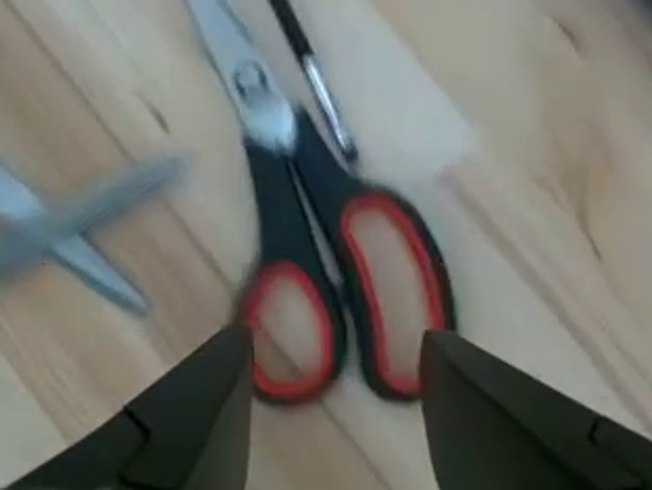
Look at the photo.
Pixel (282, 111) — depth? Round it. 23 cm
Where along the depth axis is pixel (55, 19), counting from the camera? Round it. 24 cm
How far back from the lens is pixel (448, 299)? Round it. 23 cm
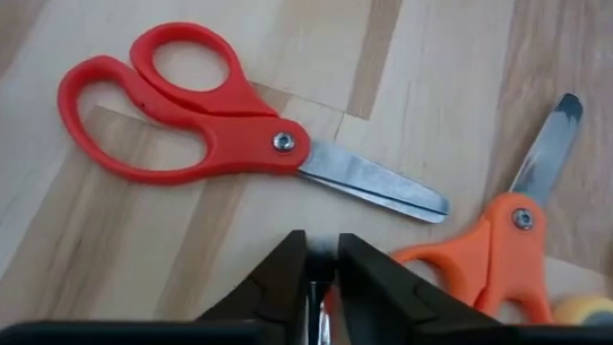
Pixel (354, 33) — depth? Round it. 13 cm
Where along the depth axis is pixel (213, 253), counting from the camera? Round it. 10 cm
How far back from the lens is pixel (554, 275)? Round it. 11 cm
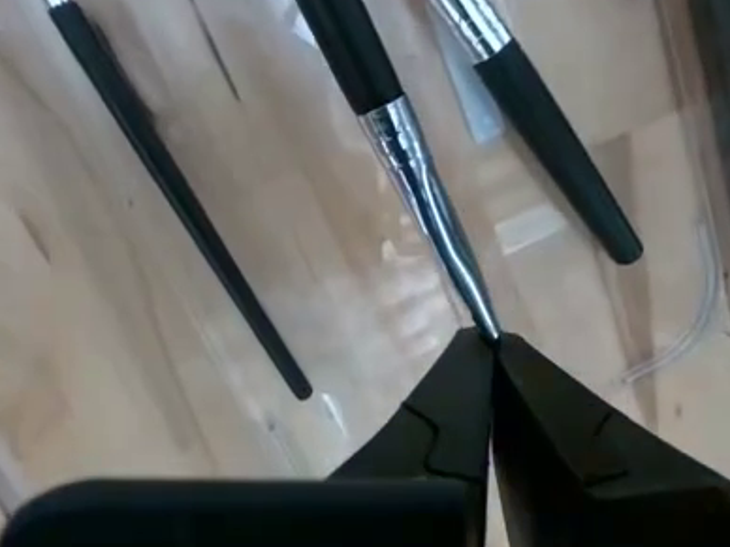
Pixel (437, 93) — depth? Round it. 16 cm
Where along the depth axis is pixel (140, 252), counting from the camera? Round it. 16 cm
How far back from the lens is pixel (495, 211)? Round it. 17 cm
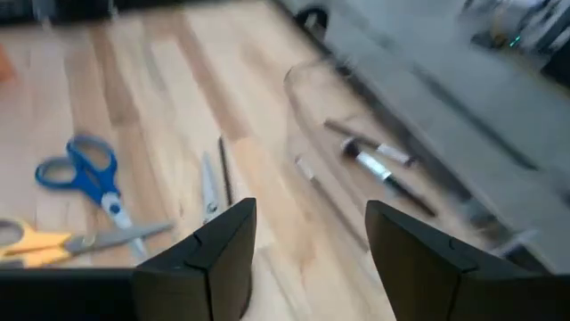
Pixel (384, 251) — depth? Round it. 9 cm
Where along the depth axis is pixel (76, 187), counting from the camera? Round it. 33 cm
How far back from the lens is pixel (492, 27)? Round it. 219 cm
